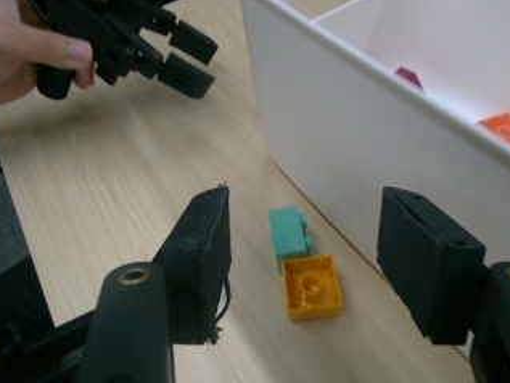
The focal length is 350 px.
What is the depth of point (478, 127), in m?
0.098
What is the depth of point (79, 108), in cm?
34.1
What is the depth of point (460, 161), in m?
0.110
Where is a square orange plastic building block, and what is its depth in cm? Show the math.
Location: (309, 272)
Opposite edges: (309, 258), (315, 317)
Size in the image = √((315 − 309)² + (317 − 258)²) = 59 px
Physical size ≈ 3.4 cm
Depth = focal length × physical size ÷ size in the image = 350 × 3.4 ÷ 59 = 20.2 cm
